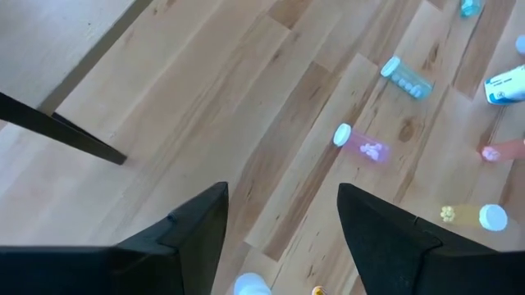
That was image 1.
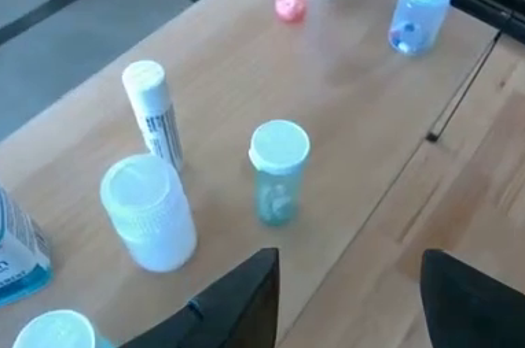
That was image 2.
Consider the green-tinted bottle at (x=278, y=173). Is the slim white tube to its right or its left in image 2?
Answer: left
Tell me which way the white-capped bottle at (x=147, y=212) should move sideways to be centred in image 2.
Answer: right
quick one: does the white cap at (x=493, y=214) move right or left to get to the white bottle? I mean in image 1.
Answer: left
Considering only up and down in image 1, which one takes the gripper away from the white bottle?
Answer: up
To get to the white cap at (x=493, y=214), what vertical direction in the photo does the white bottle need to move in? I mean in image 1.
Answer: up
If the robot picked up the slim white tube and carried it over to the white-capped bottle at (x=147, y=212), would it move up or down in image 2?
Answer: down
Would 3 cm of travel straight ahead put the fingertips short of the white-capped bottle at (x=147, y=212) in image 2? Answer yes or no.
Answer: yes
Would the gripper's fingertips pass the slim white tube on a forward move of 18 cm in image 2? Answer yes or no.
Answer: yes
